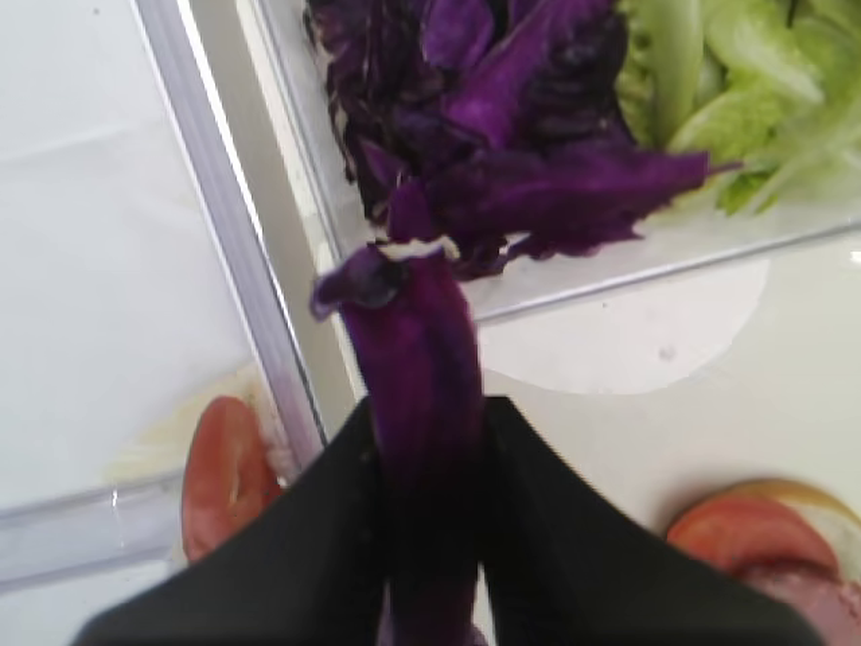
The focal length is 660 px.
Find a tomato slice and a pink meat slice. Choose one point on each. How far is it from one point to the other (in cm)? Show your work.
Tomato slice: pixel (736, 532), depth ≈ 23.8 cm
Pink meat slice: pixel (824, 599), depth ≈ 23.0 cm
Offset across the image ≈ 3.4 cm
Depth offset = 23.8 - 23.0 = 0.8 cm
Total distance = sqrt(offset across the image^2 + depth offset^2) = sqrt(3.4^2 + 0.8^2) = 3.5 cm
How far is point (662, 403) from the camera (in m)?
0.249
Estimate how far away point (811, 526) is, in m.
0.236
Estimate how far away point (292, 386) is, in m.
0.248
